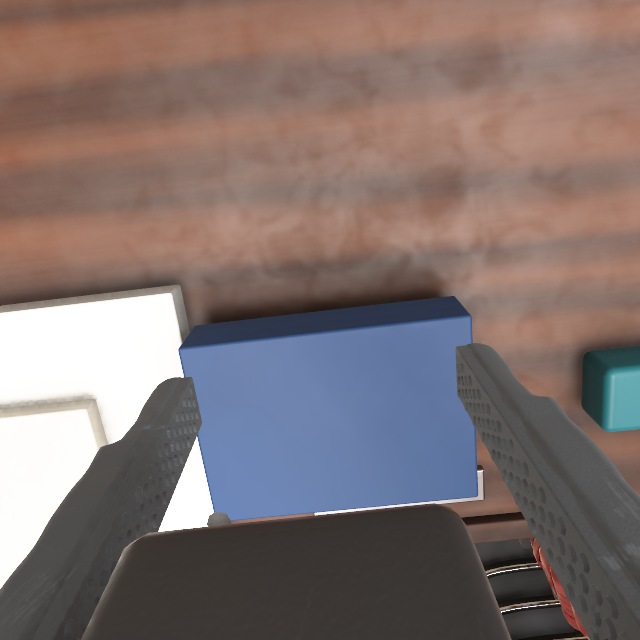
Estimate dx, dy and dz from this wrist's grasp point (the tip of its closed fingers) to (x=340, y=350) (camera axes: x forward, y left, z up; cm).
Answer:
(15.9, -1.1, 0.2)

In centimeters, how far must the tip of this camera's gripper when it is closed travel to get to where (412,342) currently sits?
16.7

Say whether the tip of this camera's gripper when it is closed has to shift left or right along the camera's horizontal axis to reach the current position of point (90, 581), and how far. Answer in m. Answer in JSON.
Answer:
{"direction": "left", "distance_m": 0.041}

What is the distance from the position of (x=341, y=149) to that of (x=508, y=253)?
13.7 centimetres

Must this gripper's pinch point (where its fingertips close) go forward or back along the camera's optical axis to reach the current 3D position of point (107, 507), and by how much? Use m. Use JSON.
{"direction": "back", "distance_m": 0.060}

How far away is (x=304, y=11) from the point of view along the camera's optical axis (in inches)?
12.96

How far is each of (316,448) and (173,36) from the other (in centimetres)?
27.6

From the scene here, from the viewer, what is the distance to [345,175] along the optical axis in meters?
0.36

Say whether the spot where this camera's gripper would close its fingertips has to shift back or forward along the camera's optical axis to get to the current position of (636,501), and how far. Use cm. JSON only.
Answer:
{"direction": "back", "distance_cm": 7.7}

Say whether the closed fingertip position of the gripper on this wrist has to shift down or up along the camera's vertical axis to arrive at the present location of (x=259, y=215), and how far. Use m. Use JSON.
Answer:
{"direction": "up", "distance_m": 0.092}

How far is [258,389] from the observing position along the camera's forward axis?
33.5 centimetres

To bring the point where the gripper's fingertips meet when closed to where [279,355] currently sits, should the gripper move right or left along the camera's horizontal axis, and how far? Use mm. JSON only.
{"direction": "left", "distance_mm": 27}

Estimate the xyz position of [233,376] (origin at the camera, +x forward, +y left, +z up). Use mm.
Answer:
(333, 54, -35)

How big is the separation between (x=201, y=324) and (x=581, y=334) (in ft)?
0.92

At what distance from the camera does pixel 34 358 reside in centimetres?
37.6

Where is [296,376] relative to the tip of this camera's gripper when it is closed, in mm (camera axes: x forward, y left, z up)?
(165, 16, -15)

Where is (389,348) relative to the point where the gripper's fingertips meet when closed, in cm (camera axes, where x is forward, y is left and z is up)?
(15.9, -4.1, 0.3)

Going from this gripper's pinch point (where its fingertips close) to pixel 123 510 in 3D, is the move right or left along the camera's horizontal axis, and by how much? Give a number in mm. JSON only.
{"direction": "left", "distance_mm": 41}

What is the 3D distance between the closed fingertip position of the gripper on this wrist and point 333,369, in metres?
0.16

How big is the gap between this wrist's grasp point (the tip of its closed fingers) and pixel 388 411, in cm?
18.1
